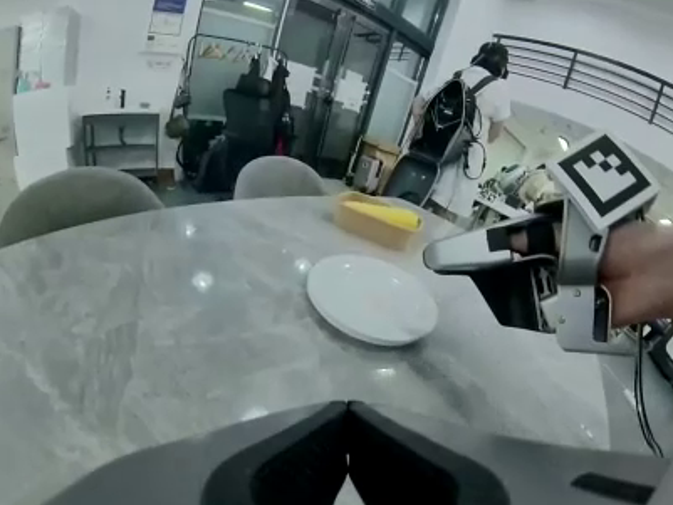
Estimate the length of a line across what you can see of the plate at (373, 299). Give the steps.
Physical span ≈ 16.4 cm
Edge pixels: (308, 276), (436, 327)
Span in the image = √((436 − 308)² + (327 − 276)²) = 138 px
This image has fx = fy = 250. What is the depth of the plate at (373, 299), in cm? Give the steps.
Depth = focal length × physical span / span in the image = 250 × 16.4 / 138 = 29.7 cm
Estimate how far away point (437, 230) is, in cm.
62.5
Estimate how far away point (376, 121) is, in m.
3.621
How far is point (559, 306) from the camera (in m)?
0.153
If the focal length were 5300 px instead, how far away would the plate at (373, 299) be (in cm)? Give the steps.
Depth = focal length × physical span / span in the image = 5300 × 16.4 / 138 = 629.9 cm
